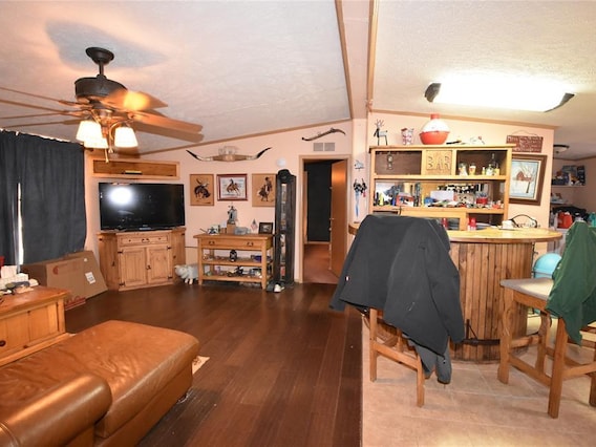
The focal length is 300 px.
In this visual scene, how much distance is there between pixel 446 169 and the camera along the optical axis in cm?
358

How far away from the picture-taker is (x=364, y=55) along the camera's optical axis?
88.9 inches

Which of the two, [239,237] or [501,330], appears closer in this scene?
[501,330]

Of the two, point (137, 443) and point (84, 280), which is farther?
point (84, 280)

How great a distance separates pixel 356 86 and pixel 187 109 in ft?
6.11

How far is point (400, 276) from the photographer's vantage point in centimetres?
182

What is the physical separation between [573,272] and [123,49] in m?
3.19

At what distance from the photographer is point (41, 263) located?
147 inches

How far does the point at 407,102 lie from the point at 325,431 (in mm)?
3350

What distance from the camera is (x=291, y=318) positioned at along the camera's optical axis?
136 inches

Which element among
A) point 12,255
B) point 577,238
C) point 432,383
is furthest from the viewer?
point 12,255

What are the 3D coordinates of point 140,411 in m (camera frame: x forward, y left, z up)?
(1.63, 0.83, -1.00)

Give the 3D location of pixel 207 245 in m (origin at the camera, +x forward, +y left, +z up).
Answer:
(4.71, 1.39, -0.33)

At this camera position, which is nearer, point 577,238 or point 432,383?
point 577,238

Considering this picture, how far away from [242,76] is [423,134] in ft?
7.23

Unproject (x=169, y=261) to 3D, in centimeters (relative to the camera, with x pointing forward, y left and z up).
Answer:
(482, 201, -60)

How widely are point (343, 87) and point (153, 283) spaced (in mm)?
3893

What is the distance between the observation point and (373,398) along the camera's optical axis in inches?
80.8

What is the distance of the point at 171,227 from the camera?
497cm

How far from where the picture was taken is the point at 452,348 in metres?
2.45

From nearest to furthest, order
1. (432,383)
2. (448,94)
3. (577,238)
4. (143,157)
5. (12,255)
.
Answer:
(577,238) < (432,383) < (448,94) < (12,255) < (143,157)

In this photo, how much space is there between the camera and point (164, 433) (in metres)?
1.79

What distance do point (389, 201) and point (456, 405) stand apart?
2476 millimetres
